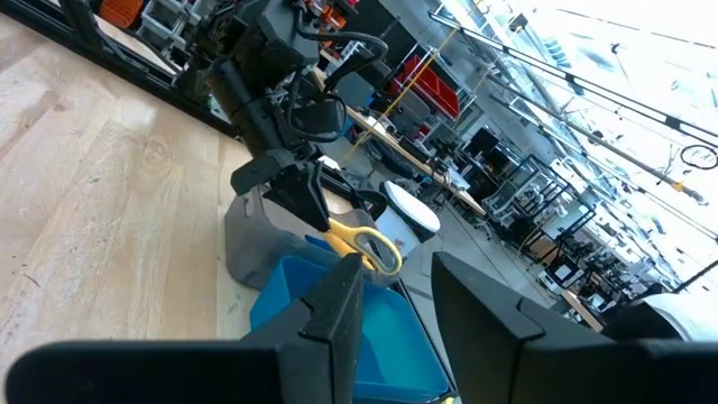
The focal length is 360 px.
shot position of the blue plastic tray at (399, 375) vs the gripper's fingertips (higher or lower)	lower
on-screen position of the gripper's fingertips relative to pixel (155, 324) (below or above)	above
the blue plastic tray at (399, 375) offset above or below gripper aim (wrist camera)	26.1 cm down
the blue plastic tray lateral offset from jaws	3.3 cm to the right
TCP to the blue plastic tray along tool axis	21.2 cm
